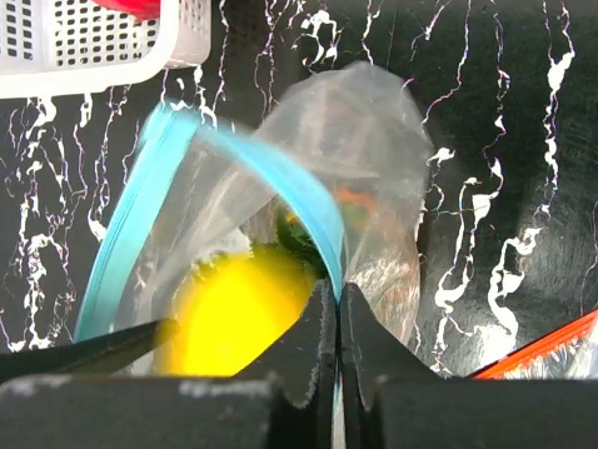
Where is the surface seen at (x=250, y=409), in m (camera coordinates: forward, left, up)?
(0.034, 0.003, -0.013)

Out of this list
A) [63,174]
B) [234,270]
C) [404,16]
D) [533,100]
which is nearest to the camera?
[234,270]

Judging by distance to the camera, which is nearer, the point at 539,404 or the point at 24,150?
the point at 539,404

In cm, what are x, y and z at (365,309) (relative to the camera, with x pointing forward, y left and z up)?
(11.7, -1.6, -2.1)

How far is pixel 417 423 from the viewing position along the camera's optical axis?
3.2 cm

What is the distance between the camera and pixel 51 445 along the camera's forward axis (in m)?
0.033

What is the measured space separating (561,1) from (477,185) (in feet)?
0.466

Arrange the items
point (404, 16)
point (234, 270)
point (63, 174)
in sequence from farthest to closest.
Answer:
point (63, 174) → point (404, 16) → point (234, 270)

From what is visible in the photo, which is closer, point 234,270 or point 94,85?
point 234,270

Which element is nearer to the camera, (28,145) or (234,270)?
(234,270)

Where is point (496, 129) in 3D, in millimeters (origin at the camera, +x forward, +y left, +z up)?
(353, -147, 71)

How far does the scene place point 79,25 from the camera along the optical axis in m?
0.495

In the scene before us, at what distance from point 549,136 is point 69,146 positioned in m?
0.448

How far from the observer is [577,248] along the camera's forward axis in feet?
1.099

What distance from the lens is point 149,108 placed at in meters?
0.474

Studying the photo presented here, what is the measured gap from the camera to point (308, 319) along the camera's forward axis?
0.111 meters

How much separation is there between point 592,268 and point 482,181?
0.100 m

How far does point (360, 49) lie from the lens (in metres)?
0.391

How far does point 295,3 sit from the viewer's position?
411 mm

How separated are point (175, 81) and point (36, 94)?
0.118m

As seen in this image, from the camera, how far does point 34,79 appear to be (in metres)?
0.381

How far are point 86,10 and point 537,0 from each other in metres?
0.411

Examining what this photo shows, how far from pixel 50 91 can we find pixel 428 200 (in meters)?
0.295
